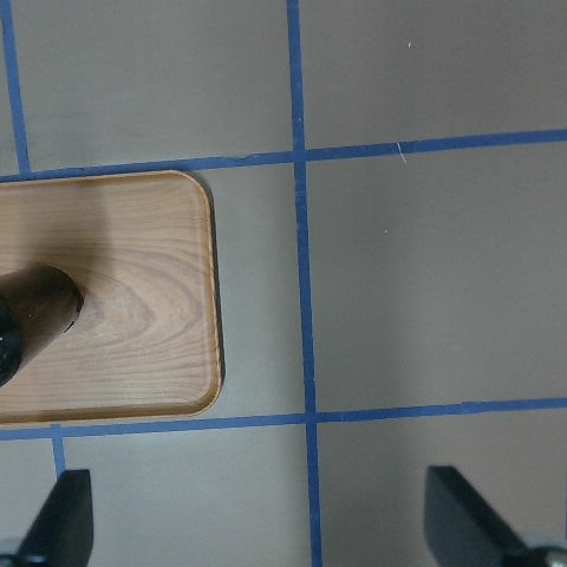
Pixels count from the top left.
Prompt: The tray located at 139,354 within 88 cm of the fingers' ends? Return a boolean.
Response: true

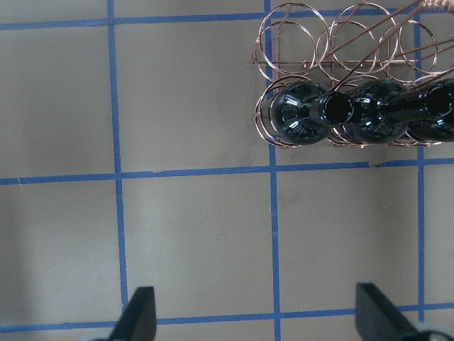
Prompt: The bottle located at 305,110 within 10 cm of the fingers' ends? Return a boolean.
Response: false

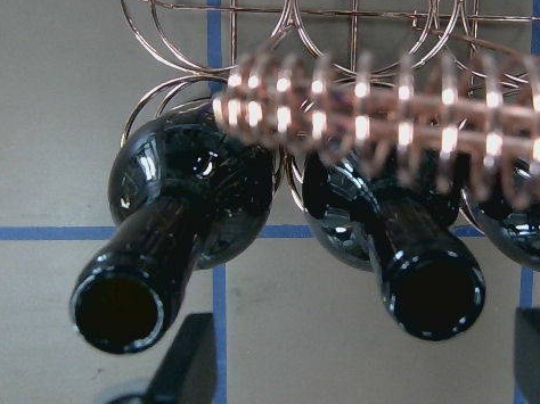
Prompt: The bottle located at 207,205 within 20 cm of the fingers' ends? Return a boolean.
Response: true

